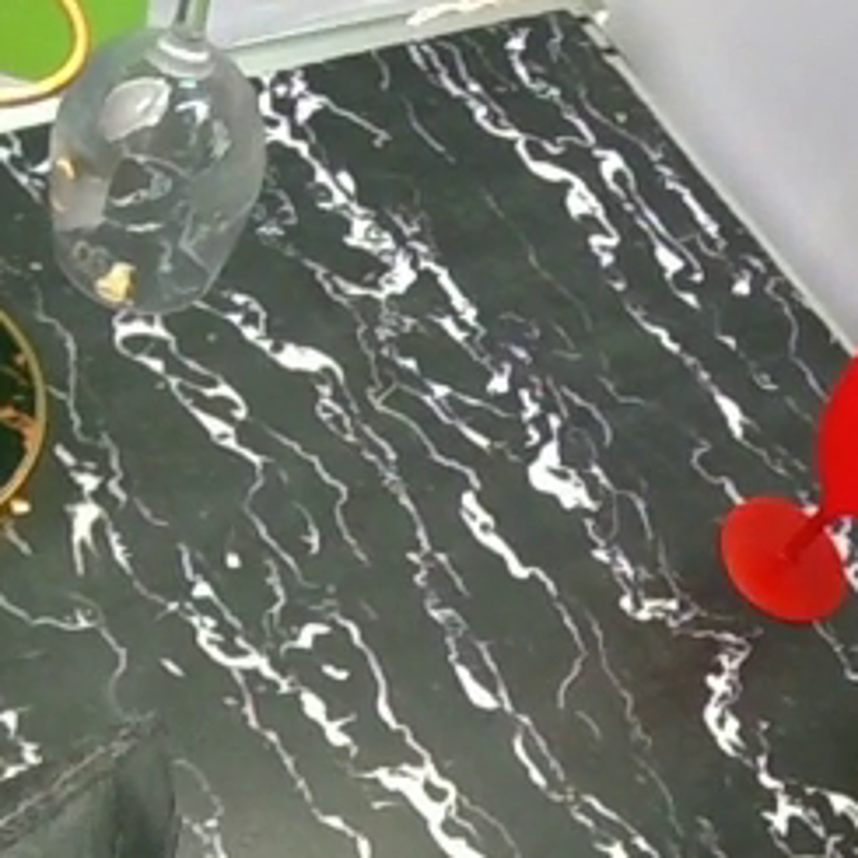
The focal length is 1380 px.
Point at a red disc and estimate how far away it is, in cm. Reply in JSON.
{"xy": [782, 579], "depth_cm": 72.1}
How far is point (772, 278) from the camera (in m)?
0.838
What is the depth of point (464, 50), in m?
0.831
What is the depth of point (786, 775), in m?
0.666
